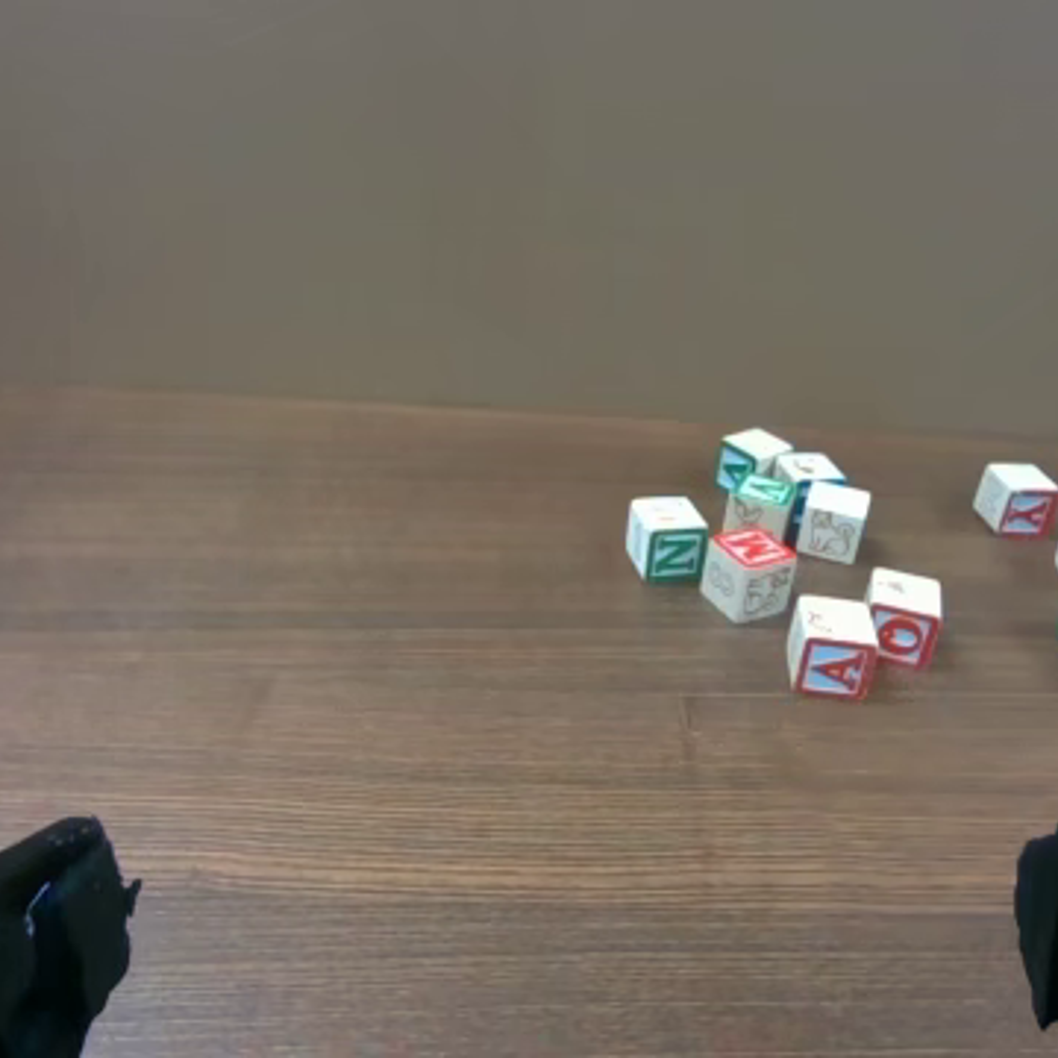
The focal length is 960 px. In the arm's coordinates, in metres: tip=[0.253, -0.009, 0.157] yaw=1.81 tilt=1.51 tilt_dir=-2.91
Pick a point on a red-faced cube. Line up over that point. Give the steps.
Red-faced cube: at (900, 592)
Where the gripper would land: below the picture
Gap right in the picture ≈ 0.147 m
Gap up in the picture ≈ 0.279 m
Picture right, in the arm's axes = (cos(yaw), sin(yaw)) = (cos(1.81), sin(1.81)) = (-0.237, 0.972)
Picture up, in the arm's axes = (-sin(yaw), cos(yaw)) = (-0.972, -0.237)
Move = gap right * picture right + gap up * picture up = 0.147 * (-0.237, 0.972) + 0.279 * (-0.972, -0.237) = (-0.306, 0.077) m
Target = tip + move = (0.253, -0.009) + (-0.306, 0.077) = (-0.053, 0.068) m
Distance to move = sqrt((-0.306)^2 + 0.077^2) = 0.316 m
Lined up already (within 0.02 m)? 0.316 >= 0.02, so no
